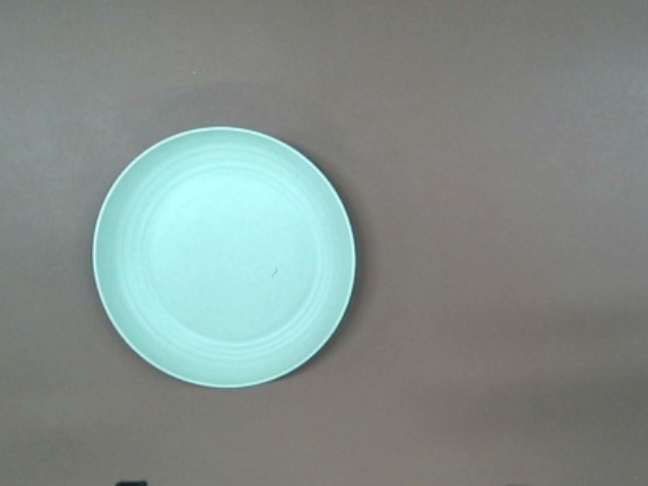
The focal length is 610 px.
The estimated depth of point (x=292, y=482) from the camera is 0.564 m.
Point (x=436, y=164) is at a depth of 0.540 m.
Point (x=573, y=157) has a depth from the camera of 0.531 m.
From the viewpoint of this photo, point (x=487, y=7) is 0.529 m away.
